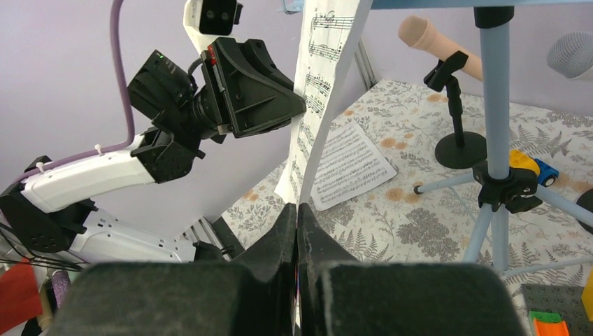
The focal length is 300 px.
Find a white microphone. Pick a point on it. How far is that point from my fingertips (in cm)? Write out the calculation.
Where the fingertips would meet: at (297, 208), depth ≈ 14.9 cm
White microphone: at (571, 52), depth ≈ 31.7 cm
Forward = object depth − fingertip depth = 31.7 − 14.9 = 16.8 cm
Right of the fingertips ≈ 28.9 cm
Down from the fingertips ≈ -14.4 cm
Distance = √(forward² + right² + down²) = √(16.8² + 28.9² + (-14.4)²) = 36.4 cm
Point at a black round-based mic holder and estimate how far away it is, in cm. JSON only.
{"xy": [458, 157], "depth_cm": 65.6}
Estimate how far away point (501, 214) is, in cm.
35.3
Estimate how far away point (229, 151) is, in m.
0.889
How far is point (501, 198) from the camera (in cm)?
31.5
